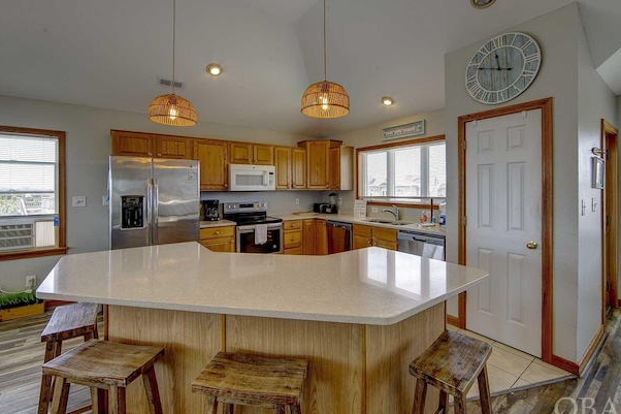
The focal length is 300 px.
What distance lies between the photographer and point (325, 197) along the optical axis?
584cm

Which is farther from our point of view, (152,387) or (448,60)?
(448,60)

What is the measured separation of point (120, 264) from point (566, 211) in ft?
10.0

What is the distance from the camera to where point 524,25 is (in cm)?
229

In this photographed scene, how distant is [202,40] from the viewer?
3251 mm

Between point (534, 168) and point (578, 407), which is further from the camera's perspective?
point (534, 168)

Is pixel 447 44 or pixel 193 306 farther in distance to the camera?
pixel 447 44

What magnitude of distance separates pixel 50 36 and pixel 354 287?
3637 mm

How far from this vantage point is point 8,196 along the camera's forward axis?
3.49m

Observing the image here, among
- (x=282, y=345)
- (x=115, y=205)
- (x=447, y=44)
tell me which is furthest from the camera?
(x=115, y=205)

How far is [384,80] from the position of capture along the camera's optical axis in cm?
365

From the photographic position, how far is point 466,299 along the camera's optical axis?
111 inches

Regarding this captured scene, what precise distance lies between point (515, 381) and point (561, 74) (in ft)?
7.24

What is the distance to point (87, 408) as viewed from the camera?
1.81 metres

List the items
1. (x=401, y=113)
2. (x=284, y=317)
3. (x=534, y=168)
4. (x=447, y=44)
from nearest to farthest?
1. (x=284, y=317)
2. (x=534, y=168)
3. (x=447, y=44)
4. (x=401, y=113)

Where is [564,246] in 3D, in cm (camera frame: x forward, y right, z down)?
(219, 186, 29)

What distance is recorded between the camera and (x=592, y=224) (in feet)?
7.79

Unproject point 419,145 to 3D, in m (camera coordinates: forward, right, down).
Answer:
(4.20, 1.53, -0.87)

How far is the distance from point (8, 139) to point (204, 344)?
12.3ft

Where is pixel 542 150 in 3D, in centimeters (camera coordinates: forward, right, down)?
(226, 176, -43)

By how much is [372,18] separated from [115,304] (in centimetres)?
308

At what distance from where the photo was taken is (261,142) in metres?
5.12

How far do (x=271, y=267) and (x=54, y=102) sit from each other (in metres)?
3.68
